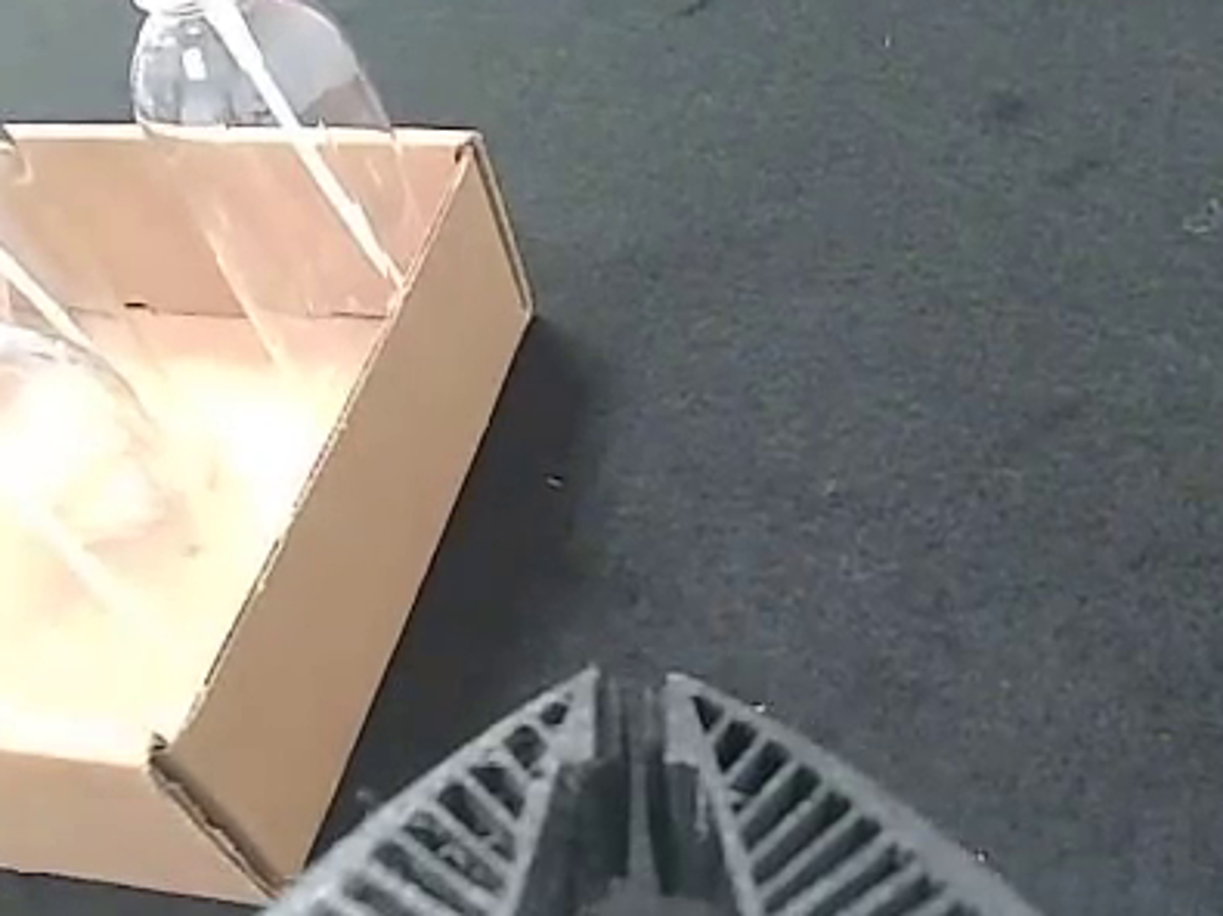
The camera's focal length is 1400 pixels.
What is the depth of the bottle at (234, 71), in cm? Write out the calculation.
Actual size ≈ 3.8 cm
Endpoints: (140, 123), (330, 19)
Size in pixels = √((330 - 140)² + (123 - 19)²) = 217 px
Depth = focal length × actual size / size in pixels = 1400 × 3.8 / 217 = 24.5 cm
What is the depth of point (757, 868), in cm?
10.5
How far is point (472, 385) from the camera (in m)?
0.301
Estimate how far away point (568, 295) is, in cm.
33.2
